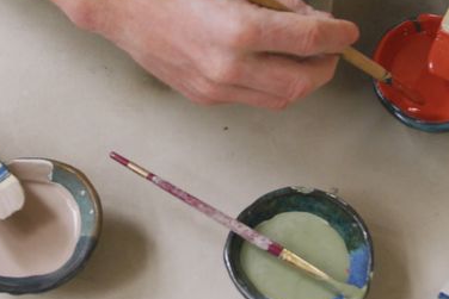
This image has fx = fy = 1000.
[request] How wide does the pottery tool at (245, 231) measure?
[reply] It measures about 0.9 cm.
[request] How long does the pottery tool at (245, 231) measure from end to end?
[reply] It comes to about 19.1 cm.
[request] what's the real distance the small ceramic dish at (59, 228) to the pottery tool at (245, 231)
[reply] Around 13.2 cm, point to point.
